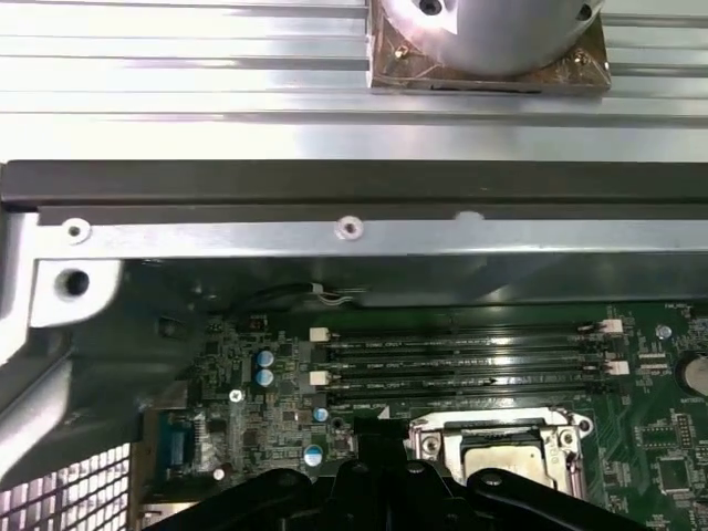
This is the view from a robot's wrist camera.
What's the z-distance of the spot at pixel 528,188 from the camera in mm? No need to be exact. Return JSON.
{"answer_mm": 86}
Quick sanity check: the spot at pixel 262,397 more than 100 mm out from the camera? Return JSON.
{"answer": true}
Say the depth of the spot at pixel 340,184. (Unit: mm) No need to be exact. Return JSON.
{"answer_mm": 84}
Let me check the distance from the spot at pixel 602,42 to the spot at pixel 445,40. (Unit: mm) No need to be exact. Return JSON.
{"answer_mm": 115}
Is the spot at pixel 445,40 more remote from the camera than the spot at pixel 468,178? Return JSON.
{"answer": true}
